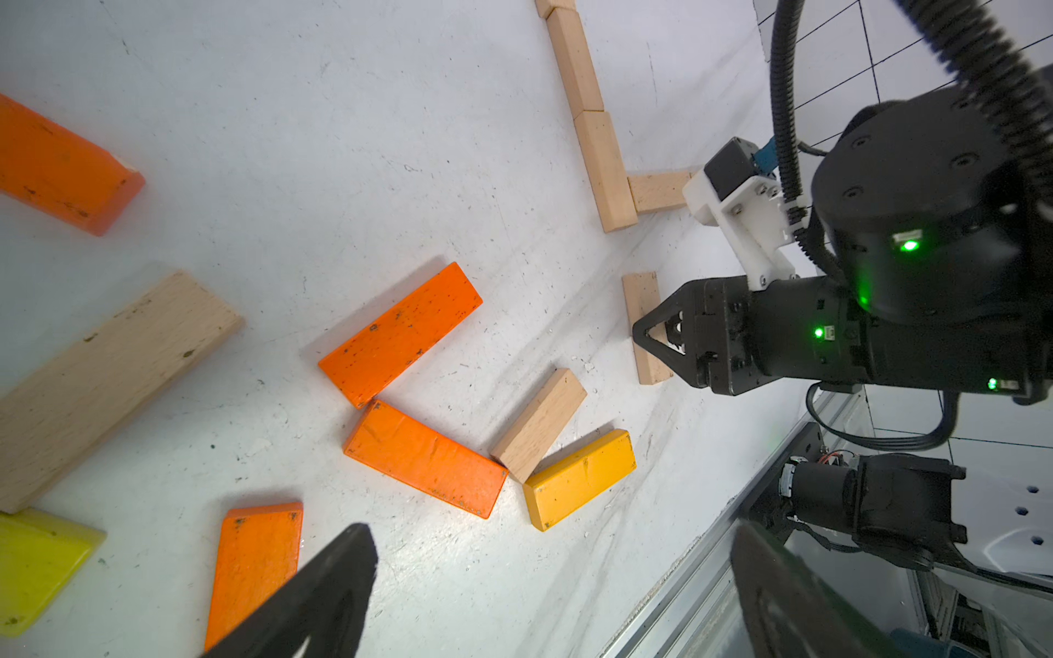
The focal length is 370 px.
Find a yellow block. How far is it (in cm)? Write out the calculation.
Position in the image: (561, 487)
Edge pixels: (566, 457), (593, 498)
Size in pixels = sqrt((593 - 566)^2 + (498 - 457)^2) = 49 px
Actual size ≈ 3.4 cm
Distance from the camera = focal length * actual size / size in pixels = 370 * 3.4 / 49 = 25.7 cm
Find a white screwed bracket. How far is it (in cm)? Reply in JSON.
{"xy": [751, 220], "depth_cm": 23.7}
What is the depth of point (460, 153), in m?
0.242
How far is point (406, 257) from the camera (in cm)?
21.8
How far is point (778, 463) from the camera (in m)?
0.427
